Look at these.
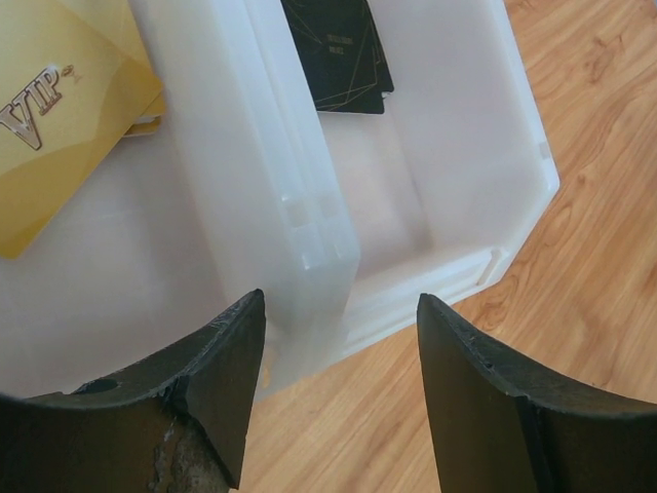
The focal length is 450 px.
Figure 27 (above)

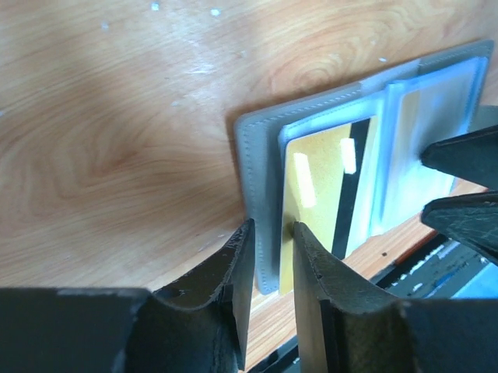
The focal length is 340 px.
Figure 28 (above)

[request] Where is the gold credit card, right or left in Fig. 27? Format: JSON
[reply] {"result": "left"}
